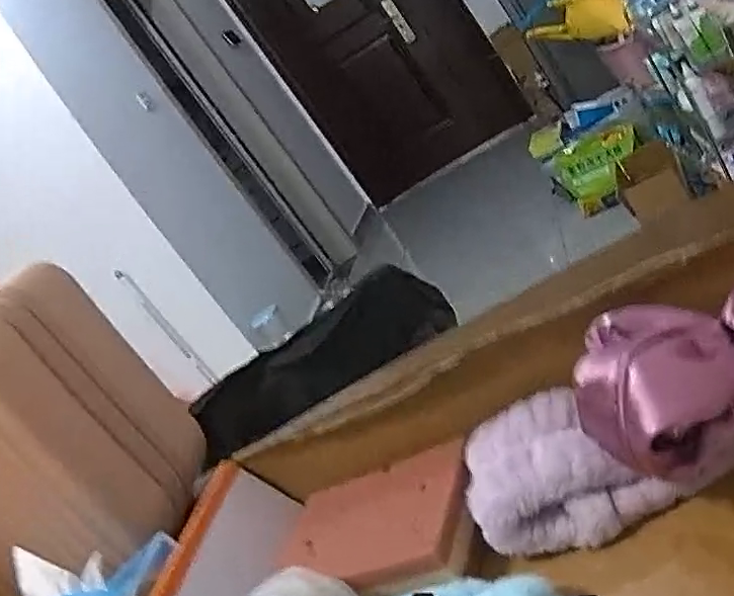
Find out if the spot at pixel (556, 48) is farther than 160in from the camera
no
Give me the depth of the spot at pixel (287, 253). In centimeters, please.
I'd estimate 359.8cm.
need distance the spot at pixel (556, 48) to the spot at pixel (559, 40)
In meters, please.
approx 0.045m
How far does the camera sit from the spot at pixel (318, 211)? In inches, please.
Estimated at 160.8in.
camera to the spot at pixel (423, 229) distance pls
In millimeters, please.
Looks like 3877mm.
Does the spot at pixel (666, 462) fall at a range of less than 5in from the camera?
no
